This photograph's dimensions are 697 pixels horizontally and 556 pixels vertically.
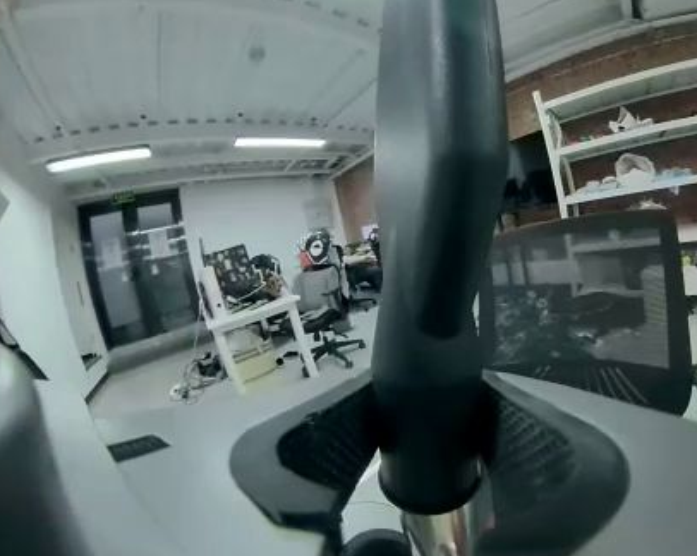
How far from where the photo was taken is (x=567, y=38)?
4.806 ft

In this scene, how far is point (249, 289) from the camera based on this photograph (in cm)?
183.8

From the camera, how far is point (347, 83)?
2.828 metres

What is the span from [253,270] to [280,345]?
6.091ft

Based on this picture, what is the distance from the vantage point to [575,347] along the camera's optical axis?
0.438 metres

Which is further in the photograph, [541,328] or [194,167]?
[194,167]

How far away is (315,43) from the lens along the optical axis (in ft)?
6.757

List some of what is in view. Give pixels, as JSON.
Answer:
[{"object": "black nozzle", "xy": [436, 198]}]

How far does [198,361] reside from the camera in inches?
125.85

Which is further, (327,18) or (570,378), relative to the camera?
(327,18)

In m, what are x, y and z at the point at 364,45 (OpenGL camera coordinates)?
(0.006, 2.129, -1.898)

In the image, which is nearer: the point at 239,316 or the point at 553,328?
the point at 553,328

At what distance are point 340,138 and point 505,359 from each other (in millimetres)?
4465

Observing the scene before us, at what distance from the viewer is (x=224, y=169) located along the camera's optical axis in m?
4.768

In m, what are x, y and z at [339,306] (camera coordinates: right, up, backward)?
(-0.090, -0.261, -2.459)

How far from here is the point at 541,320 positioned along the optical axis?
1.656ft

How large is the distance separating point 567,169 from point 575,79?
1068 millimetres

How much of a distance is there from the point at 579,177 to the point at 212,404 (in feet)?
14.022
